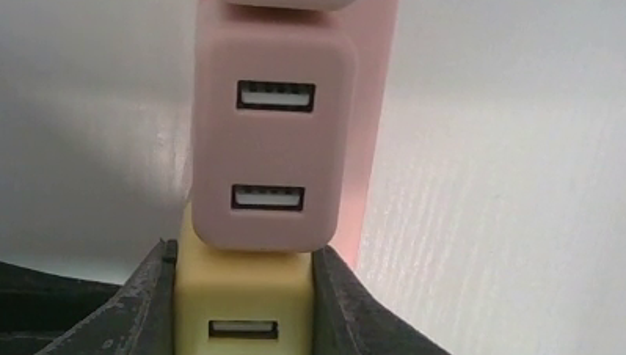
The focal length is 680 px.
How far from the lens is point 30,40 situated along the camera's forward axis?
16.8cm

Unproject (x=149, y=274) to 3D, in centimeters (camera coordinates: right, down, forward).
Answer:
(-2.9, 1.7, 11.9)

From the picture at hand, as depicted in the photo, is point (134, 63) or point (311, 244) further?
point (134, 63)

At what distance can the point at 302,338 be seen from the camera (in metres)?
0.124

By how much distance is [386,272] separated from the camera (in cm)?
21.0

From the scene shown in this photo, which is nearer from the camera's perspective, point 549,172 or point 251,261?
point 251,261

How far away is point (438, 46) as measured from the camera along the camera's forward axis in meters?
0.183

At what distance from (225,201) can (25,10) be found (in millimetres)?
91

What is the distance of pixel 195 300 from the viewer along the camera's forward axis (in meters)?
0.119

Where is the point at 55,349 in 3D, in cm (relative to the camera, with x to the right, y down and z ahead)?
(-3.4, 2.3, 8.6)

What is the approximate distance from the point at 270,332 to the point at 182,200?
77 mm

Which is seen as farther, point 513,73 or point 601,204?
point 601,204

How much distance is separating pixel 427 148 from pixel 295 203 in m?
0.088

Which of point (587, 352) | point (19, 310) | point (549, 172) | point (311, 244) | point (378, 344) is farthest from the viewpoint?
point (587, 352)

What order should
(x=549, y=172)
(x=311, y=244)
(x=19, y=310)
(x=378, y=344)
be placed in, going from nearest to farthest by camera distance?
(x=378, y=344), (x=311, y=244), (x=19, y=310), (x=549, y=172)

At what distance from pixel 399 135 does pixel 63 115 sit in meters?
0.092

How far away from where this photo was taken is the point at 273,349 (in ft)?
0.406

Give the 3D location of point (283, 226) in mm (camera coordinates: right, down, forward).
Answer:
(-5, 8, 115)

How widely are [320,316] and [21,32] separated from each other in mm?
111

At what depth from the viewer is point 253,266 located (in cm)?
12.0

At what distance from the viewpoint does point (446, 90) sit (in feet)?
0.618

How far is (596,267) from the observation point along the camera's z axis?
21.9 centimetres
